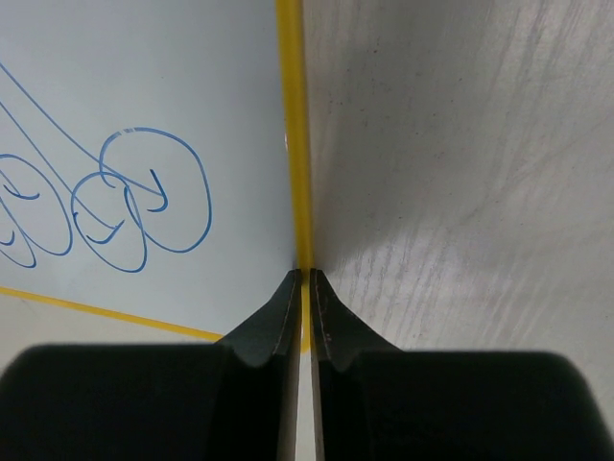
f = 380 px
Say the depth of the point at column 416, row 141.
11.0cm

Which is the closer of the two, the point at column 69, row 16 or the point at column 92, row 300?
the point at column 69, row 16

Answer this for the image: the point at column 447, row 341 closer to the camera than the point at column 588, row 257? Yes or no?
no

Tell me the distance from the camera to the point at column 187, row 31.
11.0cm

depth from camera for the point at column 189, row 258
17.3cm

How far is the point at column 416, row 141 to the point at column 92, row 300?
20.8cm

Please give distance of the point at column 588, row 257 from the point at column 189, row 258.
15.4cm

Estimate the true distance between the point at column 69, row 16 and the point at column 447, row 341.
18.0cm

